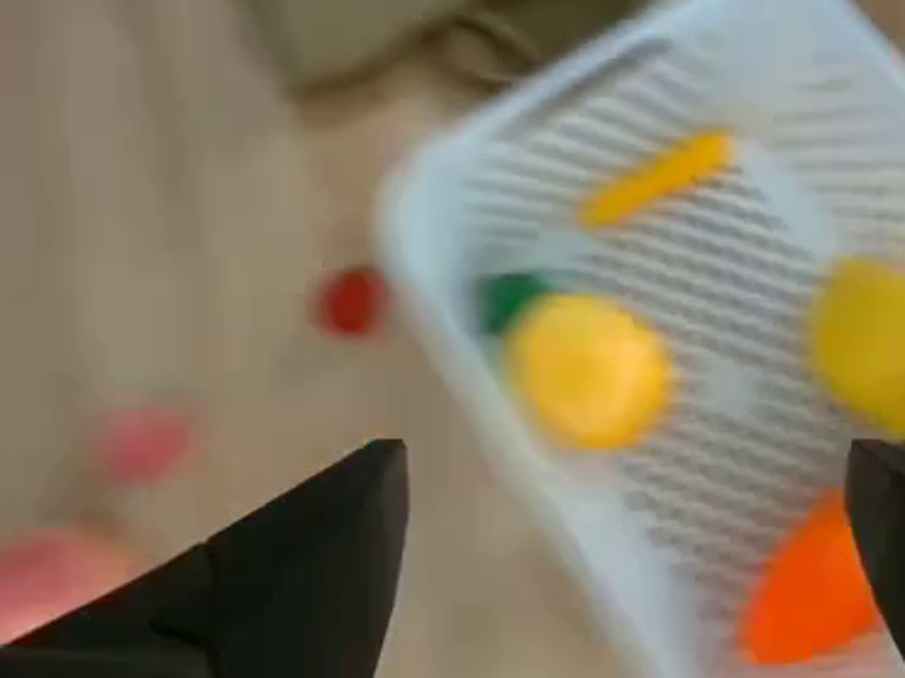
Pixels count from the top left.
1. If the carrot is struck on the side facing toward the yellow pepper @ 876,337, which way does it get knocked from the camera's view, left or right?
left
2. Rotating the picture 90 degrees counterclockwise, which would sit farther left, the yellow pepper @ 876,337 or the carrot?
the carrot
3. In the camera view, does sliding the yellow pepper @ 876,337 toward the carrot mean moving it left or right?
left
